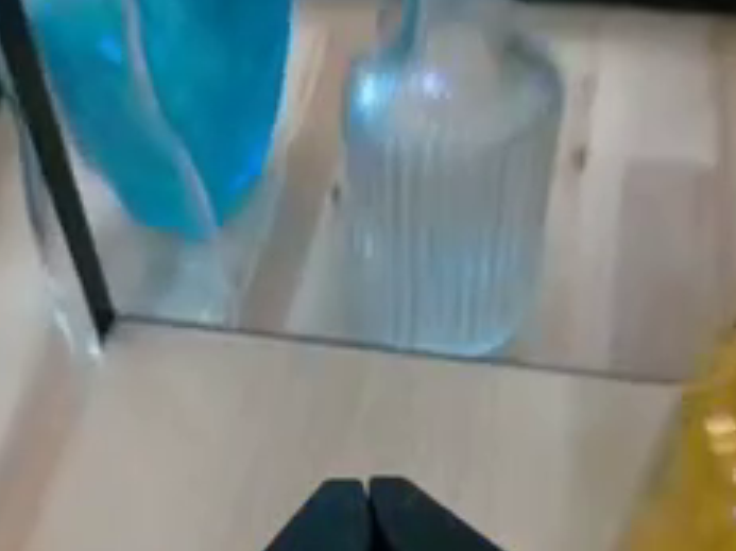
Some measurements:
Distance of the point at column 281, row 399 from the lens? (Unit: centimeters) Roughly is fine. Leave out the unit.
32
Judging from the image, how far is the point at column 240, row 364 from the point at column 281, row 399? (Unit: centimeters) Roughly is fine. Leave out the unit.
2
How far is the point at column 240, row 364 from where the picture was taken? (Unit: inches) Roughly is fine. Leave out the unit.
13
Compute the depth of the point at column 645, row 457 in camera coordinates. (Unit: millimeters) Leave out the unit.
304
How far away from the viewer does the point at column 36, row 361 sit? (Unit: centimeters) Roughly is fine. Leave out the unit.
33
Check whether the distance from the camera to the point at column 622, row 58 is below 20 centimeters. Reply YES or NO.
NO
